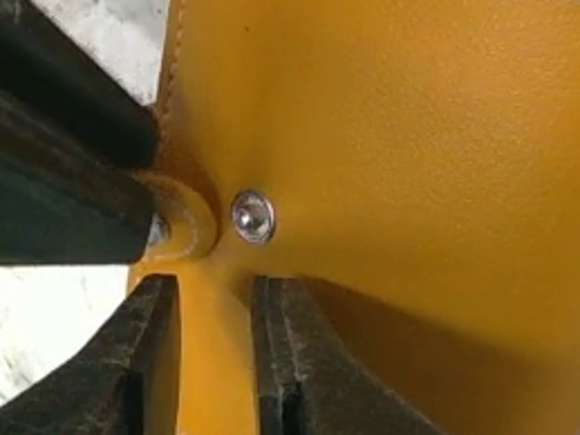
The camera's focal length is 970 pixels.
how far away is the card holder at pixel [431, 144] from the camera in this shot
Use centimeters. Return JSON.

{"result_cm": 12.9}

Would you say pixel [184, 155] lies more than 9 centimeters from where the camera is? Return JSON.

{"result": true}

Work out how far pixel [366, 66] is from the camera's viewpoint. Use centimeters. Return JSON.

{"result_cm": 13.2}

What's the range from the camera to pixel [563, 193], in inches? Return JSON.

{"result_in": 4.7}

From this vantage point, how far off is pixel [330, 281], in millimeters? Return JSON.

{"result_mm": 146}

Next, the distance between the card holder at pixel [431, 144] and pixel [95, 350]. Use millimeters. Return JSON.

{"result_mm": 51}

